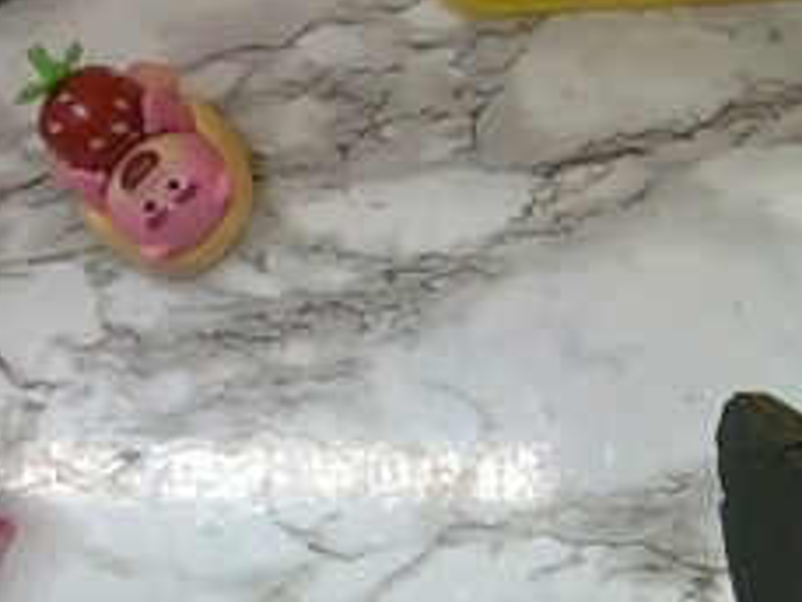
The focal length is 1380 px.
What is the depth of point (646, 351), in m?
0.382
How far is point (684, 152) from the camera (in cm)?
39.4
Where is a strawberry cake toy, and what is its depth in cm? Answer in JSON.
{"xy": [159, 173], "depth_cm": 39.7}
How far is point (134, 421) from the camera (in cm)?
41.9
